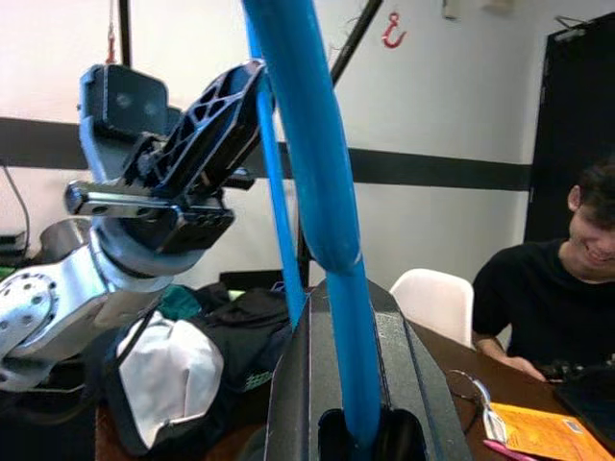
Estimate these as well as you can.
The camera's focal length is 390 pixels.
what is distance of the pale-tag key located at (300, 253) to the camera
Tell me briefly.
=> No pale-tag key in view, so I can't say.
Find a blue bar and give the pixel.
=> (322, 211)
